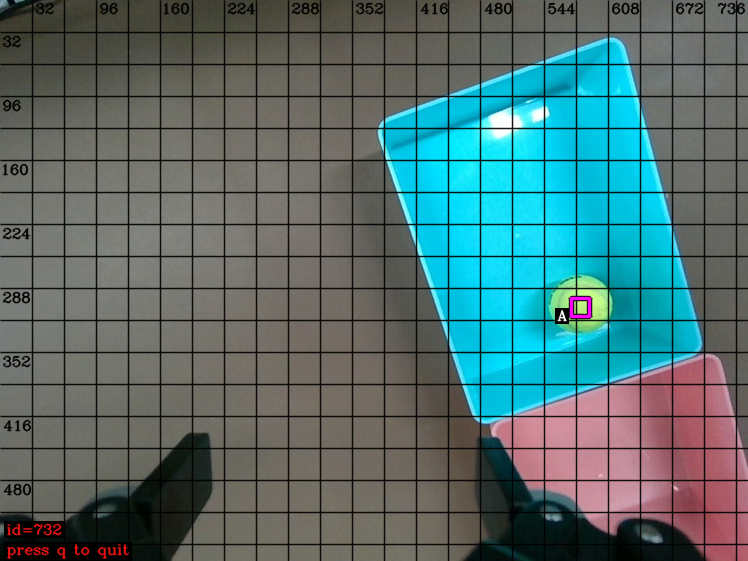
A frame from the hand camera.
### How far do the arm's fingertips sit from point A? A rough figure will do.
40 centimetres.

